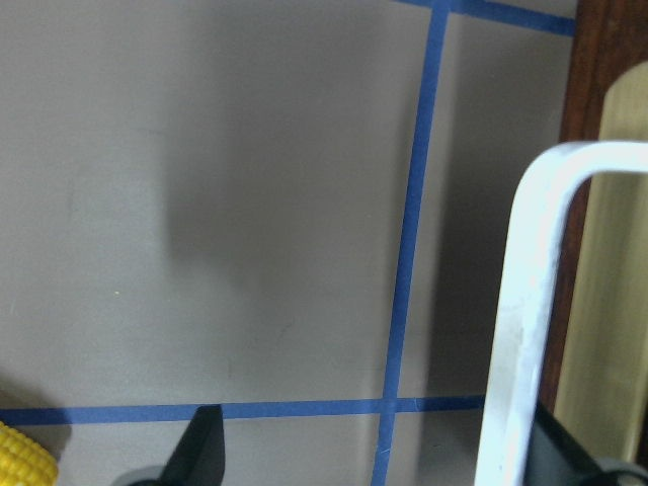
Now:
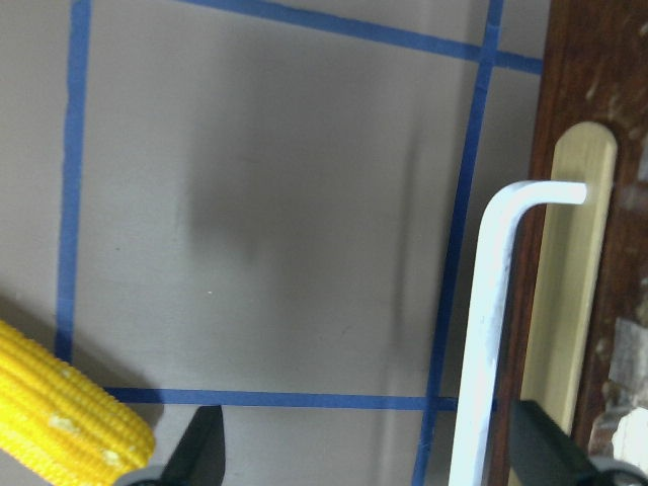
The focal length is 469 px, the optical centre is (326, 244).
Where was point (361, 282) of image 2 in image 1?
[302, 273]
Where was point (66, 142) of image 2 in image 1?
out of view
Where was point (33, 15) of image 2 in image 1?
out of view
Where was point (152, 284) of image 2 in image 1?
[43, 285]
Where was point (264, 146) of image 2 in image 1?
[173, 113]
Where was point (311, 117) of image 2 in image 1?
[229, 77]
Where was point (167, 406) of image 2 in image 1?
[75, 427]
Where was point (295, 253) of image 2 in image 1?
[219, 242]
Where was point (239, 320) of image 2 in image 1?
[156, 323]
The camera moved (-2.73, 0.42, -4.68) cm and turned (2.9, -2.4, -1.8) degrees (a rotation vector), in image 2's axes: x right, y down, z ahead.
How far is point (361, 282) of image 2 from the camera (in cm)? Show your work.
Same point in image 1: (302, 273)
Lens distortion: small
Without the rotation = (302, 273) rotated by (-2.9, 2.4, 1.8) degrees = (320, 296)
Shift in x = 320 − 361 = -41 px
Pixels from centre = 320 − 326 = -6 px
Depth = (focal length × move right − pixels from centre × move ahead) / shift = (469 × (-2.73) − (-6) × (-4.68)) / (-41) = (-1280.37 − 28.08) / (-41) = -1308.45 / (-41) = 31.9 cm
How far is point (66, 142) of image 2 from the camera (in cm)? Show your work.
Same point in image 1: out of view, so can't triangulate
Depth ≈ 26.8 cm
